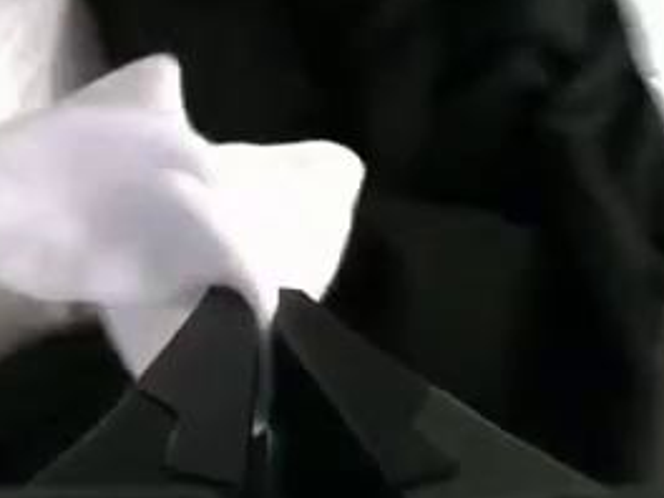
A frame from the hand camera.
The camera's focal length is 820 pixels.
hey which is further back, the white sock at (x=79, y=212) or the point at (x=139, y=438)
The white sock at (x=79, y=212)
